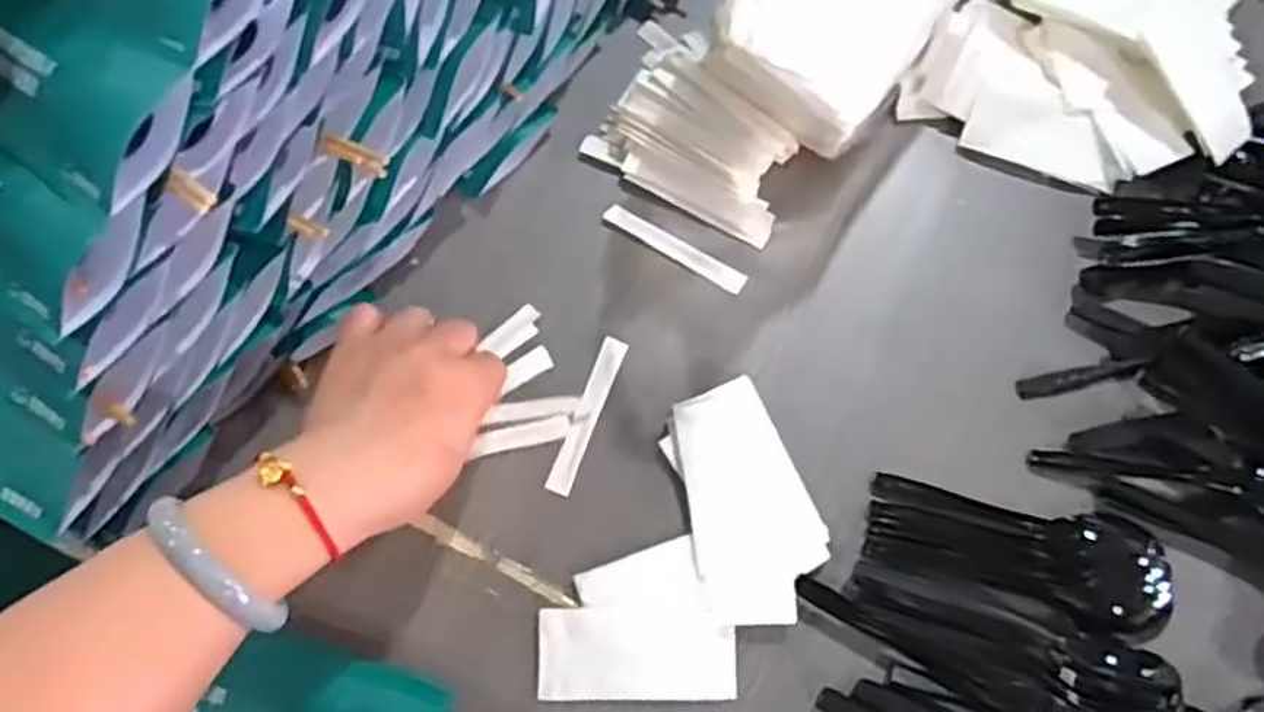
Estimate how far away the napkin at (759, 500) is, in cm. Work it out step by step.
Edge pixels: (706, 391), (793, 624)
True size: about 13.1 cm
Size in the image = sqrt((793 - 706)^2 + (624 - 391)^2) = 249 px
Focal length: about 910 px
Distance from the camera = focal length * true size / size in the image = 910 * 13.1 / 249 = 47.9 cm
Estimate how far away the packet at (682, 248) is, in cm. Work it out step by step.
Edge pixels: (604, 211), (743, 288)
True size: about 9.4 cm
Size in the image = sqrt((743 - 604)^2 + (288 - 211)^2) = 159 px
Distance from the camera = focal length * true size / size in the image = 910 * 9.4 / 159 = 53.8 cm
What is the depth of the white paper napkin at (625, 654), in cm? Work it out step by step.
Edge pixels: (537, 654), (735, 654)
True size: about 10.0 cm
Size in the image = 735 - 537 = 198 px
Distance from the camera = focal length * true size / size in the image = 910 * 10.0 / 198 = 46.0 cm
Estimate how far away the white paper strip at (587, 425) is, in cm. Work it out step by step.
Edge pixels: (618, 339), (555, 493)
True size: about 9.2 cm
Size in the image = sqrt((618 - 555)^2 + (493 - 339)^2) = 166 px
Distance from the camera = focal length * true size / size in the image = 910 * 9.2 / 166 = 50.4 cm
